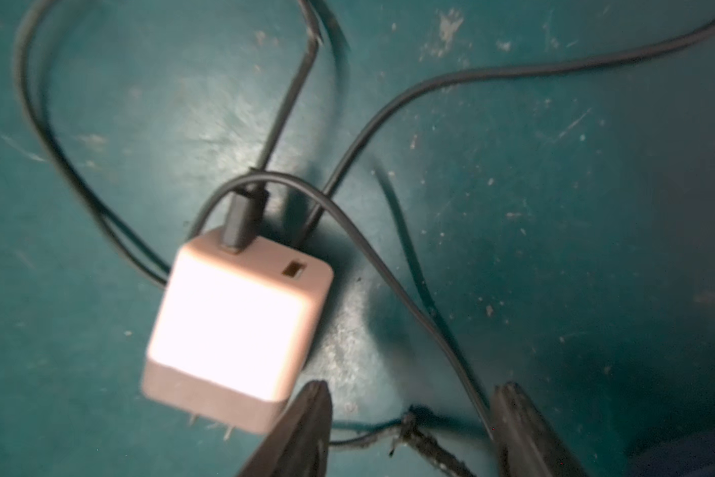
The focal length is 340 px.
**Looking at the image, is the pink plug block seen at (233, 323) situated on the gripper's left or right?**
To bring the tool in line with the pink plug block seen at (233, 323), nudge it left.

**Report the distance the pink plug block seen at (233, 323) lies ahead of the fingertips along the gripper's heading.**
In the gripper's forward direction, the gap from the tips to the pink plug block seen at (233, 323) measures 0.009 meters.

**In the wrist-mounted camera's picture, how far above or below the tool's aim does the pink plug block seen at (233, 323) appear?**
In the wrist view, the vertical jog that puts the tool tip in line with the pink plug block seen at (233, 323) is 0.019 meters up.

